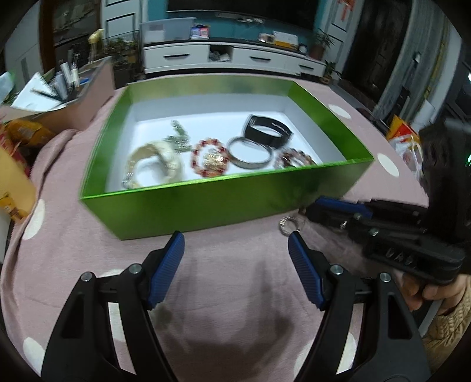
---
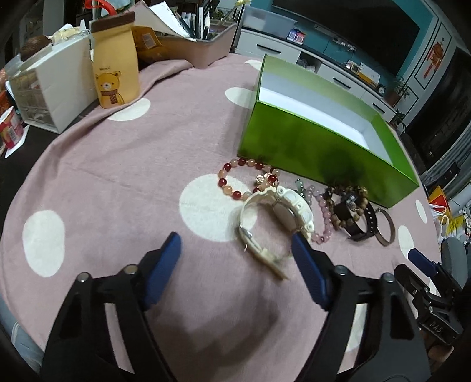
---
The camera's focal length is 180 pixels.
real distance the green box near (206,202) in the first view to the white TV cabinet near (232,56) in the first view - 183.1cm
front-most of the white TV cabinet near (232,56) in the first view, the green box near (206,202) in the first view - The green box
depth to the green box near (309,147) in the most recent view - 17.0cm
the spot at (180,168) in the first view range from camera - 17.7cm
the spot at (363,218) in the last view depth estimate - 19.9cm
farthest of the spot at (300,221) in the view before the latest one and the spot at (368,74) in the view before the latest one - The spot at (368,74) in the view before the latest one
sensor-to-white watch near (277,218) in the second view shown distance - 17.1cm
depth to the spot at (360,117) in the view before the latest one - 42.5cm
